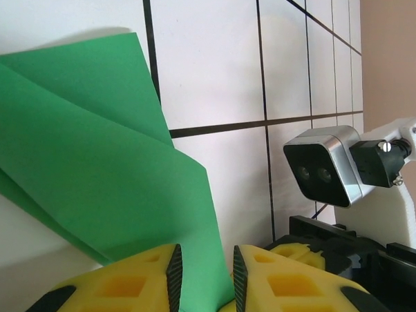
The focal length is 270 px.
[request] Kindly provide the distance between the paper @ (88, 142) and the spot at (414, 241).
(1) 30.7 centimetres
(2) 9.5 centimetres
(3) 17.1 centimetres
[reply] (3) 17.1 centimetres
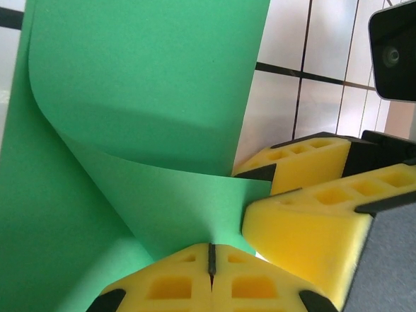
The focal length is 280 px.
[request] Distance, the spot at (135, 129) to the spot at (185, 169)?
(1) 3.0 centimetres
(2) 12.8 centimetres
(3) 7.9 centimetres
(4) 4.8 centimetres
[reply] (1) 3.0 centimetres
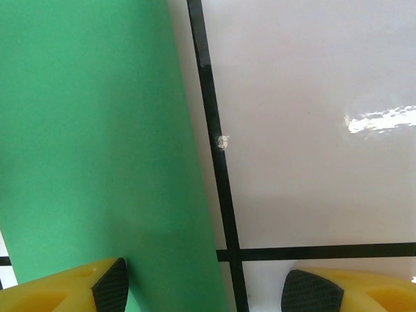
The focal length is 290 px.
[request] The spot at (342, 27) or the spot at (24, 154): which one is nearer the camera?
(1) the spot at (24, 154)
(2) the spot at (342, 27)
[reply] (2) the spot at (342, 27)
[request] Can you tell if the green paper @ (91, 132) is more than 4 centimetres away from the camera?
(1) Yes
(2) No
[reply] (1) Yes
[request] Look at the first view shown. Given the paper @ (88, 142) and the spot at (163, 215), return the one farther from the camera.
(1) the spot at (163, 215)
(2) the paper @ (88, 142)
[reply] (1) the spot at (163, 215)
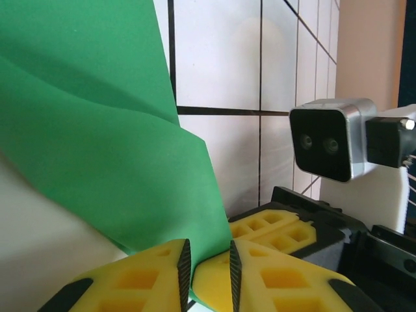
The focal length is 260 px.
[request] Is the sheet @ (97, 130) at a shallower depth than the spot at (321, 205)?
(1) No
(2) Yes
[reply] (2) Yes
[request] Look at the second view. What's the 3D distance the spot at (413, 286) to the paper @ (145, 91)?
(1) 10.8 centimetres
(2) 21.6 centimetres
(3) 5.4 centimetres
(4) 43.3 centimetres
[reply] (1) 10.8 centimetres
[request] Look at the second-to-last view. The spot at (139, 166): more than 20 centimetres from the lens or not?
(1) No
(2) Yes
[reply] (1) No
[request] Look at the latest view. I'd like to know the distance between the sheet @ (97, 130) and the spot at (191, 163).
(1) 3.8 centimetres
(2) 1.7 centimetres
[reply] (1) 3.8 centimetres
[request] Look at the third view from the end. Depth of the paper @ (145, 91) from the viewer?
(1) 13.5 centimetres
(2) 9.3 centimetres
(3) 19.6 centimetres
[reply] (2) 9.3 centimetres
